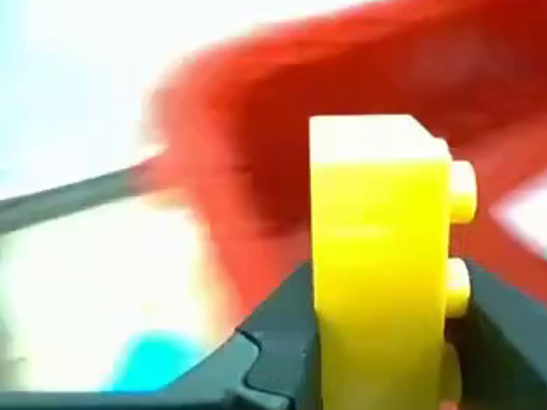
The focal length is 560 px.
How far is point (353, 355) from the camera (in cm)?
8.1
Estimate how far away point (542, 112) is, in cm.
46.3
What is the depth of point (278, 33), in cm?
26.3
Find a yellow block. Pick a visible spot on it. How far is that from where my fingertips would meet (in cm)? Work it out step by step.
Where the fingertips would meet: at (391, 286), depth ≈ 11.0 cm
Yellow block: at (377, 261), depth ≈ 7.9 cm
Forward = object depth − fingertip depth = 7.9 − 11.0 = -3.1 cm
Right of the fingertips ≈ -0.5 cm
Down from the fingertips ≈ -0.9 cm
Total distance = √(forward² + right² + down²) = √((-3.1)² + (-0.5)² + (-0.9)²) = 3.3 cm
